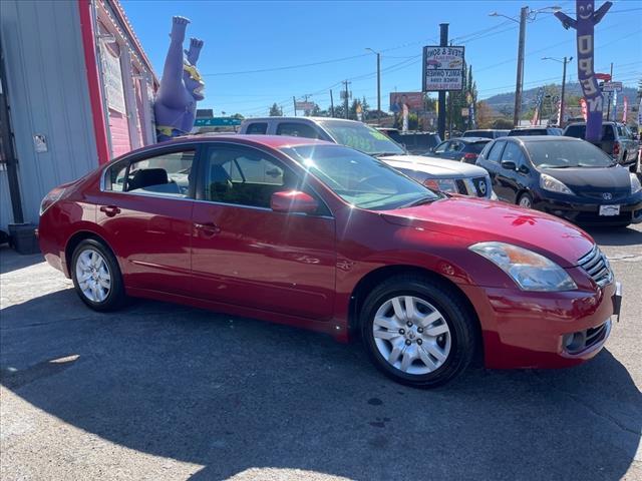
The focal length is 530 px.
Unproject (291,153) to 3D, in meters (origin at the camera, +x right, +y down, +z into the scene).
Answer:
(-0.22, -0.65, 3.94)

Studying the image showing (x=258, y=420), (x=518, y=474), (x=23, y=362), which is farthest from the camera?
(x=23, y=362)

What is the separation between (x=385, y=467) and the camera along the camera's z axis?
2.61m

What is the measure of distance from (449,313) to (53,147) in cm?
743

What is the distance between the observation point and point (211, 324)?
179 inches

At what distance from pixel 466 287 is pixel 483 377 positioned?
30.6 inches

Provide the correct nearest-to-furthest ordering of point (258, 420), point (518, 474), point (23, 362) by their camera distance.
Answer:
point (518, 474)
point (258, 420)
point (23, 362)

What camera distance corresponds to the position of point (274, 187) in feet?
12.8

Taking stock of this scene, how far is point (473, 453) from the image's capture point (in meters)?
2.70

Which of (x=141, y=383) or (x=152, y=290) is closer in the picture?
(x=141, y=383)

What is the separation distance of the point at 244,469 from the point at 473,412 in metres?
1.36

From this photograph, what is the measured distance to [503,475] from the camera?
2.52 meters

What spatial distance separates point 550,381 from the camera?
3408mm

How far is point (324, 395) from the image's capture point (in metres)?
3.31

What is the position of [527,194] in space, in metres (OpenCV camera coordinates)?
(3.29, -0.73, 8.43)

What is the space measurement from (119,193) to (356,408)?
2884 mm

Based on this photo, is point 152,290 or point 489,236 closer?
point 489,236

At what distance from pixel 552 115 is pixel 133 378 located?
76629mm

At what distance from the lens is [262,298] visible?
151 inches

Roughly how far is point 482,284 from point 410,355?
0.66 meters

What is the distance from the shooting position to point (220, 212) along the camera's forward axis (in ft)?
13.1

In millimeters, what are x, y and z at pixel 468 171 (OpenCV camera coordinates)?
(2092, -971, 7457)

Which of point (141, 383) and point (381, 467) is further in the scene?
point (141, 383)
